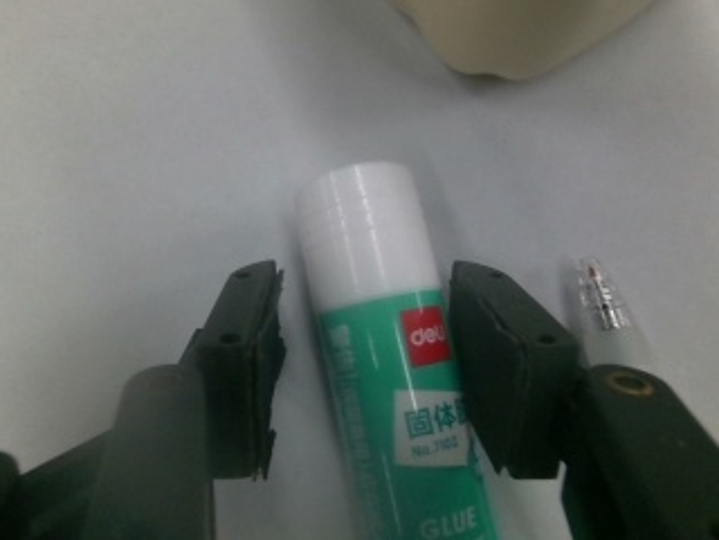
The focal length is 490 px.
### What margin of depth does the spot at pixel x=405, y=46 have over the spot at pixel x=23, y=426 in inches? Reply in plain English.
The gap is 0.9in.

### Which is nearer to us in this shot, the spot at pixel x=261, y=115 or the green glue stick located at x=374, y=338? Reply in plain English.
The green glue stick located at x=374, y=338 sits closer.

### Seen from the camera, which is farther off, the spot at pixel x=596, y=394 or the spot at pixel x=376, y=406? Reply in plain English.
The spot at pixel x=376, y=406 is the farther one.

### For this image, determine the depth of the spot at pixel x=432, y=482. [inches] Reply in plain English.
I'd say 3.2in.

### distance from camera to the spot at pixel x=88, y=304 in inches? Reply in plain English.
Close to 4.3in.

